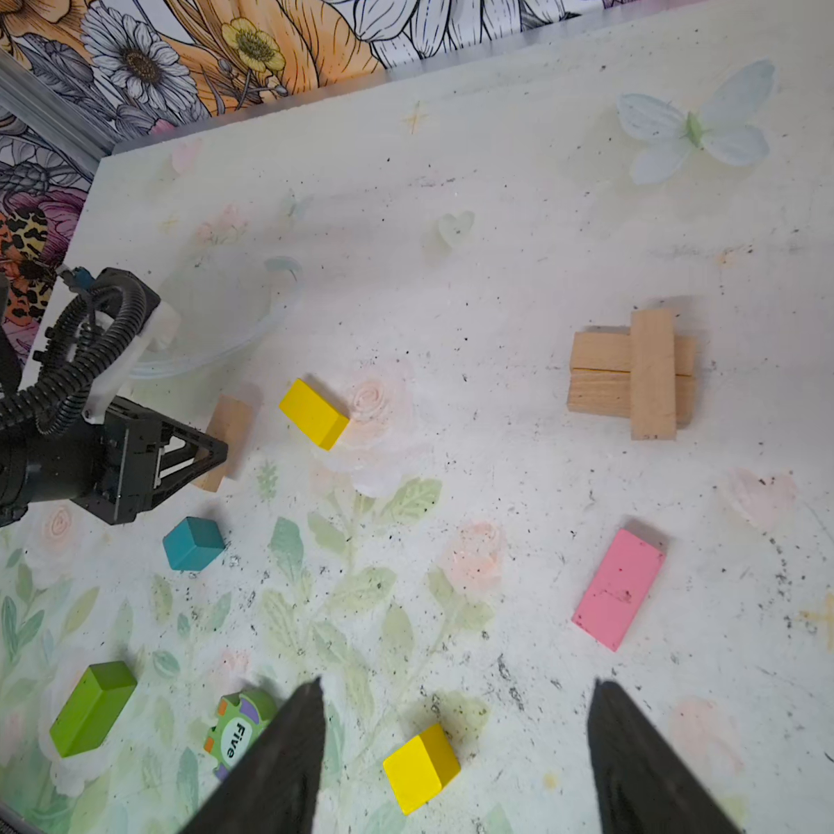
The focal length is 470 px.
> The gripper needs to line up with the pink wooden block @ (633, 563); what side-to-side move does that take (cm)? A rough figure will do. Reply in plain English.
For the pink wooden block @ (633, 563): 11 cm to the right.
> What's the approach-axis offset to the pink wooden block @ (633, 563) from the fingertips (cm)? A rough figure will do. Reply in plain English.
The pink wooden block @ (633, 563) is 15 cm ahead.
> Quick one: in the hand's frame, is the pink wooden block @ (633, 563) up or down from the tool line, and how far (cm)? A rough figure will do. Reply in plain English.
In gripper coordinates, the vertical correction needed to align with the pink wooden block @ (633, 563) is 9 cm down.
